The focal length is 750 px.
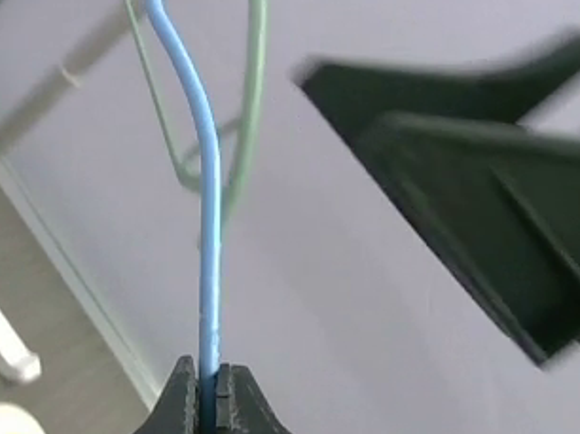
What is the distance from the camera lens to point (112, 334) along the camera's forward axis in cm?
85.8

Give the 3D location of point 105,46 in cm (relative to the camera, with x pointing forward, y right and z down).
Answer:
(58.1, -14.4, -13.2)

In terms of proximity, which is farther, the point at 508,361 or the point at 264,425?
the point at 508,361

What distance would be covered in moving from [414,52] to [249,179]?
0.22 m

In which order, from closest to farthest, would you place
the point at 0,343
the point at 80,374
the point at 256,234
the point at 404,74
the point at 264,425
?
the point at 264,425
the point at 404,74
the point at 0,343
the point at 80,374
the point at 256,234

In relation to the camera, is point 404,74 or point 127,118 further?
point 127,118

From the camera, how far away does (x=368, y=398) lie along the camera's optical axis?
86.3 cm

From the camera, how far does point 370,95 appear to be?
0.932 feet

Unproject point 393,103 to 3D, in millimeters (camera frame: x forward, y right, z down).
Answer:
(287, 38, -42)

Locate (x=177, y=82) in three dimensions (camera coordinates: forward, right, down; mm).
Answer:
(843, -128, -150)

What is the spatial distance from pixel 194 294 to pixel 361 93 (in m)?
0.65

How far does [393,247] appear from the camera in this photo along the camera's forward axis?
0.81 m

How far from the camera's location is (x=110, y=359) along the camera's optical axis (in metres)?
0.83

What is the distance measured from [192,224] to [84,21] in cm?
26.6

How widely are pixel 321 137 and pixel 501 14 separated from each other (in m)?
0.21

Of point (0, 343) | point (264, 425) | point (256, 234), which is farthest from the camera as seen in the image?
point (256, 234)

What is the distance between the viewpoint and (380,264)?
823 millimetres

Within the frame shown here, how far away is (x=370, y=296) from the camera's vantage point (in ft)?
2.74

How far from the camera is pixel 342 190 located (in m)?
0.82

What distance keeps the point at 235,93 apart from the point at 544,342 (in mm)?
656

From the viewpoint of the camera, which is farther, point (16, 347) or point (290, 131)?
point (290, 131)

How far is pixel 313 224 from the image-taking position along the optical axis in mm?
836

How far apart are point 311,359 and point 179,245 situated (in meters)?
0.21
